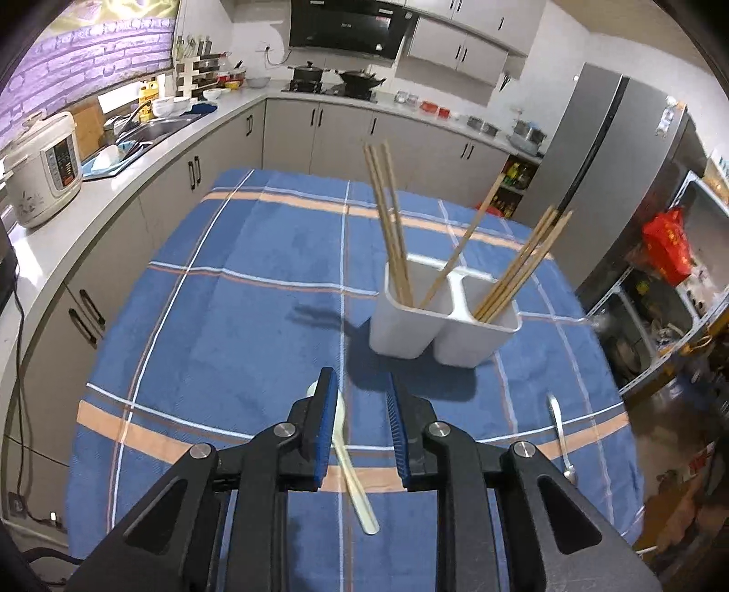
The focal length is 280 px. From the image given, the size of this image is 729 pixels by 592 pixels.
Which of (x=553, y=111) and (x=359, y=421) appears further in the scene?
(x=553, y=111)

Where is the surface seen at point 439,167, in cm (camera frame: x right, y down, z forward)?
(61.2, -109.6, 201.2)

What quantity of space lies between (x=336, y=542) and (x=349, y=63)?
8.888 feet

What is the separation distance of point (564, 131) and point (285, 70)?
2210 millimetres

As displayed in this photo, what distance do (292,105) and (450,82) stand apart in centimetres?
141.1

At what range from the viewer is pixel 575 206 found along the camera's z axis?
1.27 metres

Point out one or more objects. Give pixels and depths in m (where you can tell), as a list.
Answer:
- red bag [666, 246]
- blue plaid tablecloth [255, 291]: 0.336 m
- rice cooker [43, 169]
- tall grey fridge [592, 182]
- white spoon [350, 473]: 0.225 m
- white two-compartment holder [411, 332]: 0.277 m

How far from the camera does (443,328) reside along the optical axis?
0.945 feet

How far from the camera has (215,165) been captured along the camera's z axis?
1077 mm

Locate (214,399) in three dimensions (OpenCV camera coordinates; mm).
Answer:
(-148, 95, 239)

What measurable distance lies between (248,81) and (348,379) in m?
2.45

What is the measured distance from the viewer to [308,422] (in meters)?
0.08

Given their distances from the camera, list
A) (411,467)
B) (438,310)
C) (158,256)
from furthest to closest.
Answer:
(158,256) → (438,310) → (411,467)

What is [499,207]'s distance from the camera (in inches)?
91.52

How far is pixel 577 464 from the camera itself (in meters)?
0.26

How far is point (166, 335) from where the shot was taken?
0.26 m

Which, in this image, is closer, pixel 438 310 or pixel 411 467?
pixel 411 467

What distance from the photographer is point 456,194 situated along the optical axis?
2.19 metres
